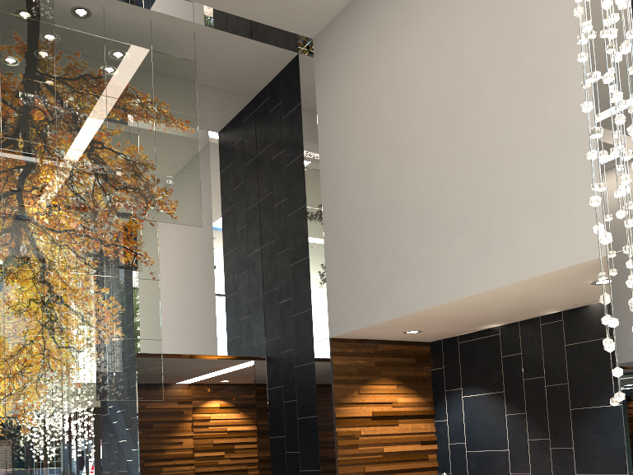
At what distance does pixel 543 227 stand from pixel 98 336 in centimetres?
385

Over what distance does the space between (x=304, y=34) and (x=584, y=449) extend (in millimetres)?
4953

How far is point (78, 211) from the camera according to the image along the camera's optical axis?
6.54 meters

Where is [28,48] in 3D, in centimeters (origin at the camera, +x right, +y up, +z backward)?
(-253, 161, -675)

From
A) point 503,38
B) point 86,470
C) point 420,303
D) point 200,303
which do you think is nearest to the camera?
point 503,38

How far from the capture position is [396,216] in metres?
6.35

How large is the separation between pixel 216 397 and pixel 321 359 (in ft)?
13.7

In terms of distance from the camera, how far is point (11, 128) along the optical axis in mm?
6453

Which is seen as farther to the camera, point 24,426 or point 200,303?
point 200,303

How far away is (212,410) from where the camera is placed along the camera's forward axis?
10.7 metres

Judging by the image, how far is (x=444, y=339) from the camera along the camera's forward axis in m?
7.50

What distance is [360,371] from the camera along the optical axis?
7087mm

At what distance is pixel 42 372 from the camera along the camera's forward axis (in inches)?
234

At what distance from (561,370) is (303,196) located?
3.24 meters

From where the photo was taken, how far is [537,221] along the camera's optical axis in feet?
16.4

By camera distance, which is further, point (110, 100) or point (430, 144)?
point (110, 100)

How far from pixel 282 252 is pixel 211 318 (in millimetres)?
1085

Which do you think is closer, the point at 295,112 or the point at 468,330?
the point at 468,330

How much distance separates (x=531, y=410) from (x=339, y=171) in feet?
9.65

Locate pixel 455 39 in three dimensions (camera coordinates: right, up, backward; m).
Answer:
(1.09, 1.50, -5.99)

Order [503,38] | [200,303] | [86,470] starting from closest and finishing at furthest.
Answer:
[503,38] → [86,470] → [200,303]

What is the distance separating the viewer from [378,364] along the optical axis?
23.7 feet

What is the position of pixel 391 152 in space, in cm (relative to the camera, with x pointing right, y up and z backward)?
(66, 72, -654)
